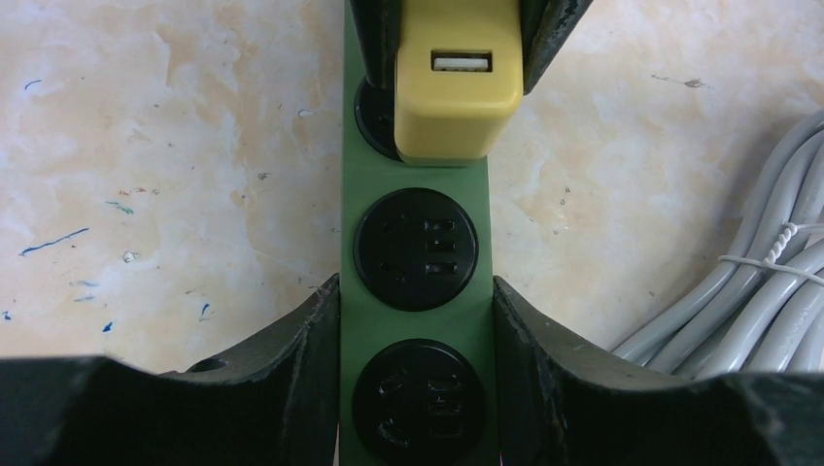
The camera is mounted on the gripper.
| the green power strip at (456, 324) side relative to gripper (left/right) | Right. |
| depth to the green power strip at (456, 324) | 5 inches. |
